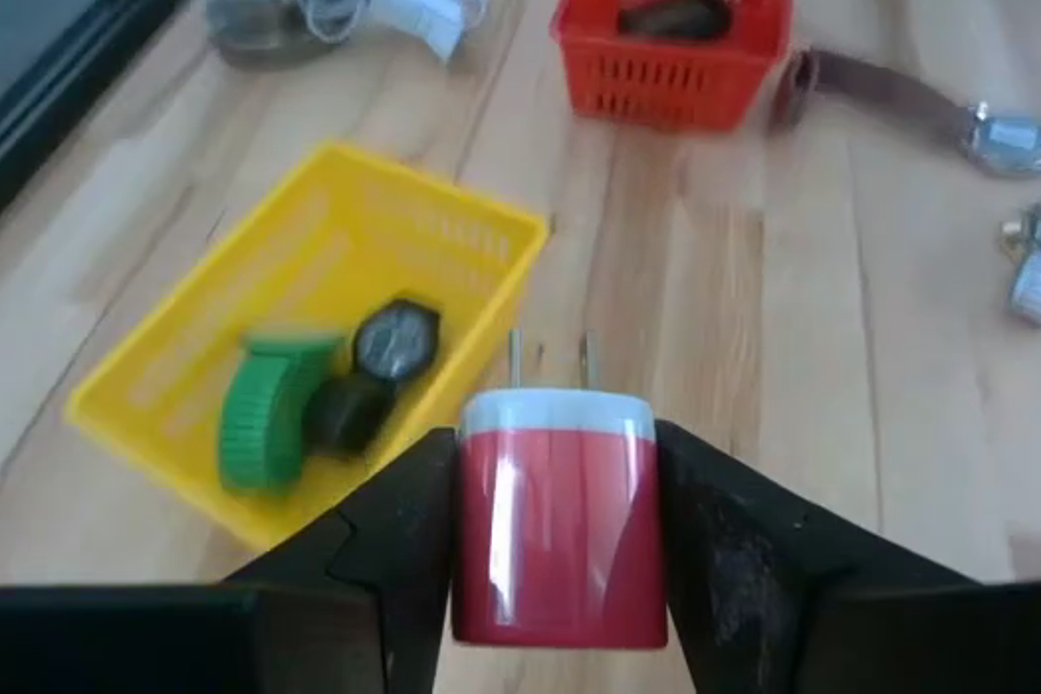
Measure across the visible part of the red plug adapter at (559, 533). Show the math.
True size ≈ 3.3 cm
Edges: (559, 389), (559, 645)
Size in pixels = 645 - 389 = 256 px
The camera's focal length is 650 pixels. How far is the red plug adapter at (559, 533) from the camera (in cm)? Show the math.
Depth = focal length × true size / size in pixels = 650 × 3.3 / 256 = 8.4 cm
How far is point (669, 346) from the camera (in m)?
0.283
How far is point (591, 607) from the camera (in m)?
0.080
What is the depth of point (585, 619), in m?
0.080
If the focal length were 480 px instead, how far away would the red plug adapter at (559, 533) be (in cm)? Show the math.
Depth = focal length × true size / size in pixels = 480 × 3.3 / 256 = 6.2 cm
